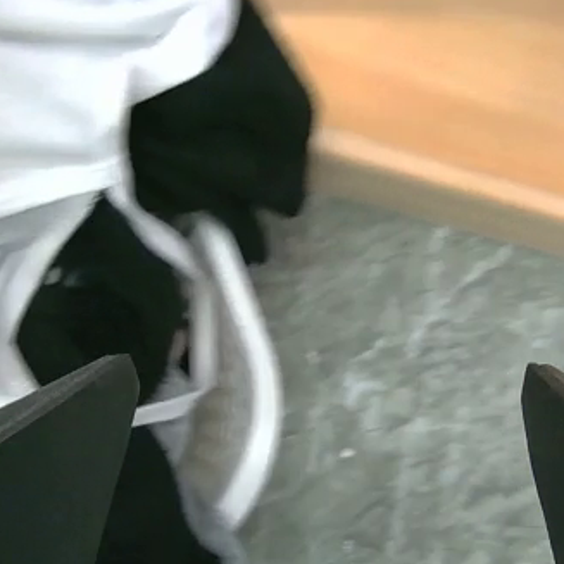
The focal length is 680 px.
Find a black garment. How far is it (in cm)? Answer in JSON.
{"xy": [216, 144], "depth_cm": 26.4}
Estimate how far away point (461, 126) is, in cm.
44.1
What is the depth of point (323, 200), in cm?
40.4
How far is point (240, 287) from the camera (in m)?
0.290
